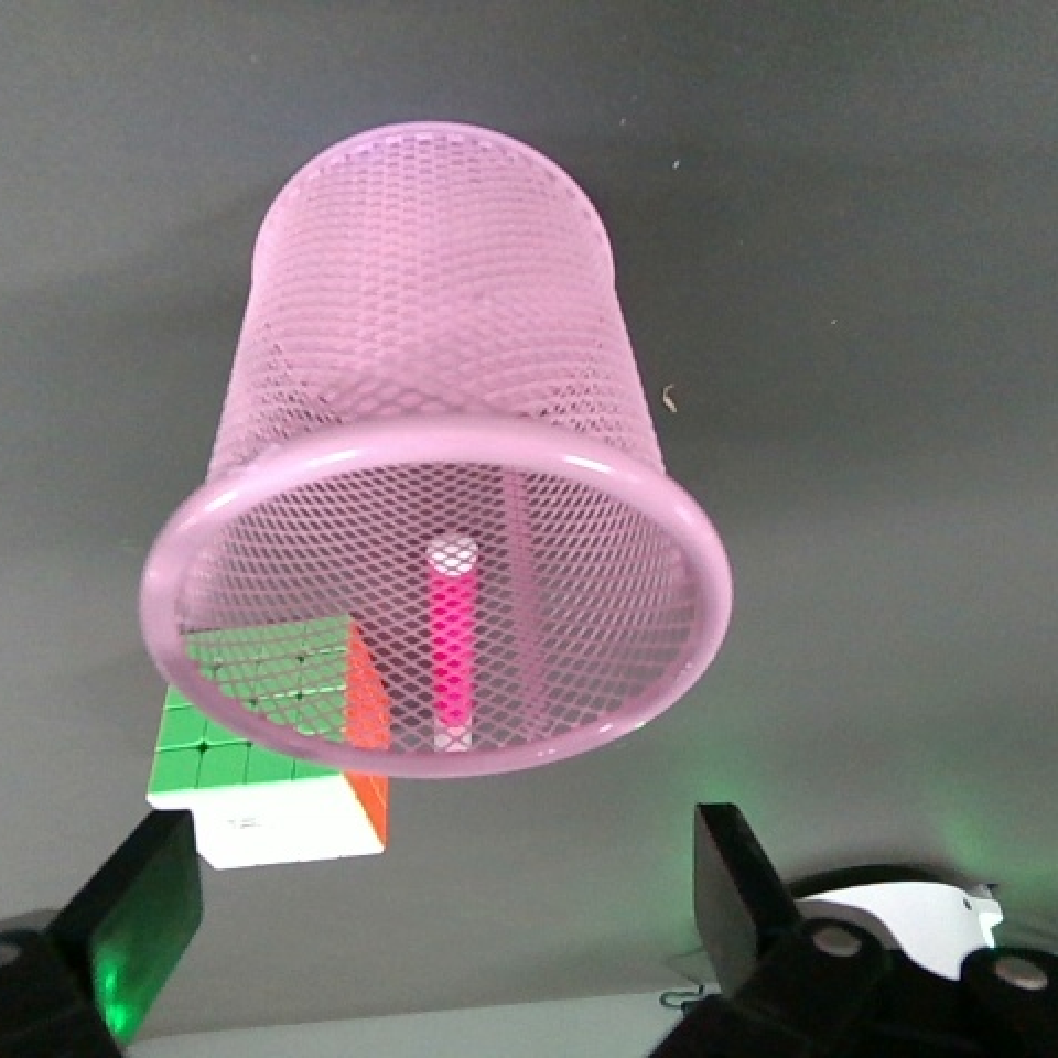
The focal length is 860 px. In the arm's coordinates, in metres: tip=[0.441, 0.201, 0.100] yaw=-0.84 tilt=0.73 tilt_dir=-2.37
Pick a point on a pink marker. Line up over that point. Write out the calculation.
Pink marker: at (448, 640)
Spot straight below the gripper: (446, 479)
Gap right in the image ≈ 0.001 m
Gap up in the image ≈ 0.018 m, ignoring height (the point only appears below the landing spot because of the viewpoint)
Image right, in the arm's axes = (cos(yaw), sin(yaw)) = (cos(-0.84), sin(-0.84)) = (0.667, -0.745)
Image up, in the arm's axes = (-sin(yaw), cos(yaw)) = (0.745, 0.667)
Move = gap right × image right + gap up × image up = 0.001 × (0.667, -0.745) + 0.018 × (0.745, 0.667) = (0.014, 0.011) m
Goal = tip + move = (0.441, 0.201) + (0.014, 0.011) = (0.455, 0.212) m
Length of the move = √(0.014² + 0.011²) = 0.018 m
Lined up already (within 0.02 m)? 0.018 < 0.02, so yes
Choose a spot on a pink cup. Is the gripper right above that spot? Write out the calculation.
Pink cup: at (433, 265)
Spot straight below the gripper: (446, 479)
Gap right in the image ≈ 0.003 m
Gap up in the image ≈ 0.096 m
Image right, in the arm's axes = (cos(yaw), sin(yaw)) = (cos(-0.84), sin(-0.84)) = (0.667, -0.745)
Image up, in the arm's axes = (-sin(yaw), cos(yaw)) = (0.745, 0.667)
Move = gap right × image right + gap up × image up = 0.003 × (0.667, -0.745) + 0.096 × (0.745, 0.667) = (0.074, 0.062) m
Goal = tip + move = (0.441, 0.201) + (0.074, 0.062) = (0.515, 0.263) m
Length of the move = √(0.074² + 0.062²) = 0.097 m
Lined up (within 0.02 m)? 0.097 ≥ 0.02, so no
